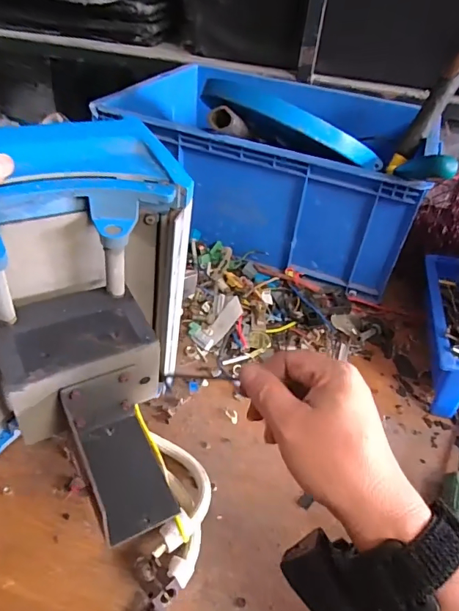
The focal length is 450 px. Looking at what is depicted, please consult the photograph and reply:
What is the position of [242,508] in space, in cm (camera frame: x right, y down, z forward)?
(1.2, 18.8, 41.7)

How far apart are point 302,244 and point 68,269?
374mm

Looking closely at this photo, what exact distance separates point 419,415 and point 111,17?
0.89 m

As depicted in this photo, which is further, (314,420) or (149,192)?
(149,192)

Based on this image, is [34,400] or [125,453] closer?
[34,400]

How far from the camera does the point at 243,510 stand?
416 millimetres

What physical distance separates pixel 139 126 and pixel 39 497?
34.0cm

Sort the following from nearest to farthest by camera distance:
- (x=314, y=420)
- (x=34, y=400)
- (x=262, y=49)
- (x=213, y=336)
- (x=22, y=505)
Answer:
(x=314, y=420) → (x=34, y=400) → (x=22, y=505) → (x=213, y=336) → (x=262, y=49)

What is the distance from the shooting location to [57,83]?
1.43 m

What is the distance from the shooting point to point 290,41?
0.83 meters

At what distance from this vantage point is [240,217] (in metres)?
0.66

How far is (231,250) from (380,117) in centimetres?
41.1

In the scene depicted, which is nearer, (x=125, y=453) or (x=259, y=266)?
(x=125, y=453)

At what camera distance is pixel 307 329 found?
592 millimetres

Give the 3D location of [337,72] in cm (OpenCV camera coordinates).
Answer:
(20.4, -43.9, 85.2)

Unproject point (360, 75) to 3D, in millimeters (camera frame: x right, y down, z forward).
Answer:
(246, -434, 850)

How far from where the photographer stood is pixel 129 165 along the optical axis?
34.8cm

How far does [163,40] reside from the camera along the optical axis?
100.8 cm

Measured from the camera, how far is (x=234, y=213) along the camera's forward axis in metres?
0.66

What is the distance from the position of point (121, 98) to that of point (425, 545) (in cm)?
66.7

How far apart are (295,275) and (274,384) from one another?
1.248 ft

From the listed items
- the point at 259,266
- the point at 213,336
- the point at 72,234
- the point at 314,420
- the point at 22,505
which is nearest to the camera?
the point at 314,420

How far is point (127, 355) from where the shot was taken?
0.33 meters
